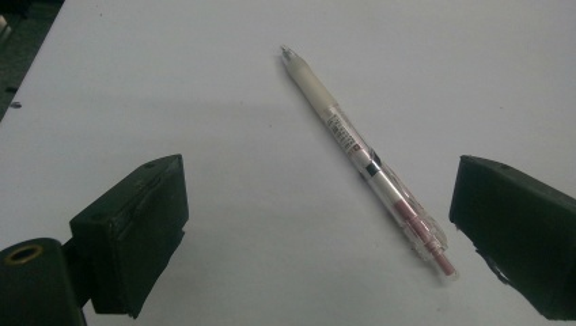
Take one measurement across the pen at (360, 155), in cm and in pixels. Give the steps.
True span ≈ 14.9 cm
Edges: (281, 56), (456, 275)
Span in pixels = sqrt((456 - 281)^2 + (275 - 56)^2) = 280 px
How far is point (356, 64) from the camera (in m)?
0.198
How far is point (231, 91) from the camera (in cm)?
16.4
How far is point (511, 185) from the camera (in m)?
0.076
